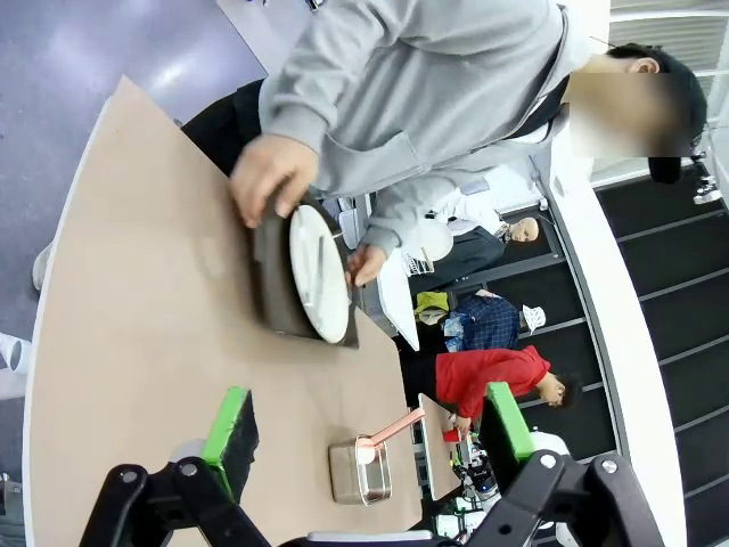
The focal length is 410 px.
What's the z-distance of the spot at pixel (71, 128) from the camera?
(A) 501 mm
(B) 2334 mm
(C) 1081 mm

(C) 1081 mm

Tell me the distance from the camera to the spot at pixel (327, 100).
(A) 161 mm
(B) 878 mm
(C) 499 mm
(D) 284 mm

(C) 499 mm

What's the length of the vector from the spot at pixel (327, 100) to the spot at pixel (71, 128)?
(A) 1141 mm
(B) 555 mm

(A) 1141 mm

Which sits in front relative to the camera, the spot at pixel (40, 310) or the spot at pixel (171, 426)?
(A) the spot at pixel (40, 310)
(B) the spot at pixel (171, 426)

(A) the spot at pixel (40, 310)

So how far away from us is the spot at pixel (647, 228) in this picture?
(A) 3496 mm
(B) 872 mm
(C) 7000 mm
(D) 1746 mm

(A) 3496 mm

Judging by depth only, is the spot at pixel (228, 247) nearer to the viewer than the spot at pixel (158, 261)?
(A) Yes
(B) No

(B) No

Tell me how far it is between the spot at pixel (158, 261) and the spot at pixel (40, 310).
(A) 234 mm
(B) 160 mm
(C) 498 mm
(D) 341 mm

(B) 160 mm

